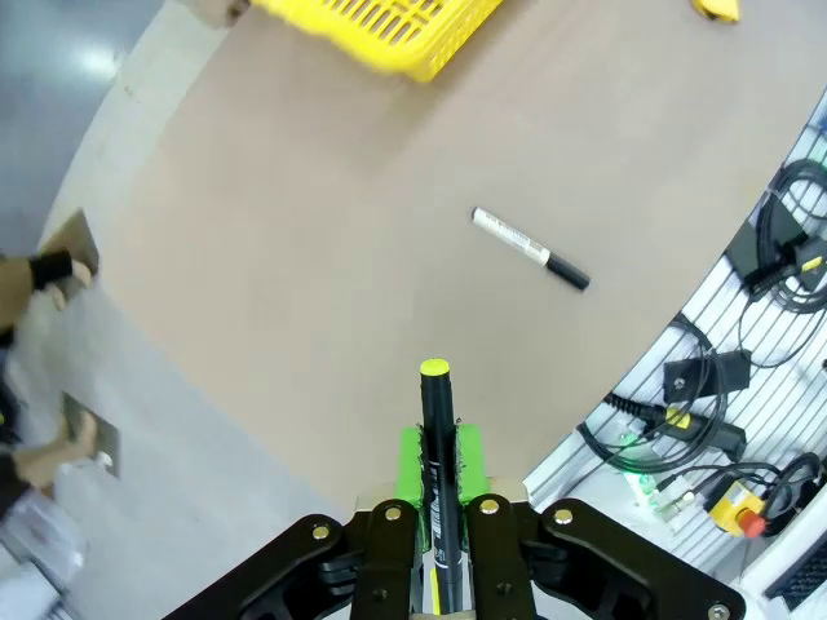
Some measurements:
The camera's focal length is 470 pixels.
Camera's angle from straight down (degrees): 14
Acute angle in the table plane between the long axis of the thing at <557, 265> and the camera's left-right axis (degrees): 30
